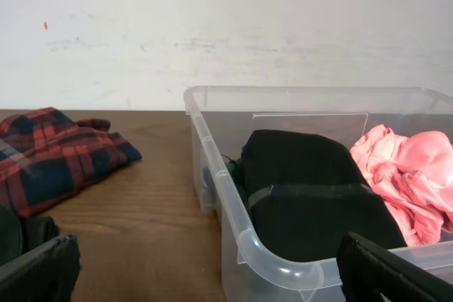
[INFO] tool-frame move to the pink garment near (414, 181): right by 23.2 cm, down by 8.7 cm, forward by 18.0 cm
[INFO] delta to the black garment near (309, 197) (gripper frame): right by 10.0 cm, down by 7.7 cm, forward by 13.8 cm
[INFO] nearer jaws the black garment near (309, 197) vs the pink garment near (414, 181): black garment
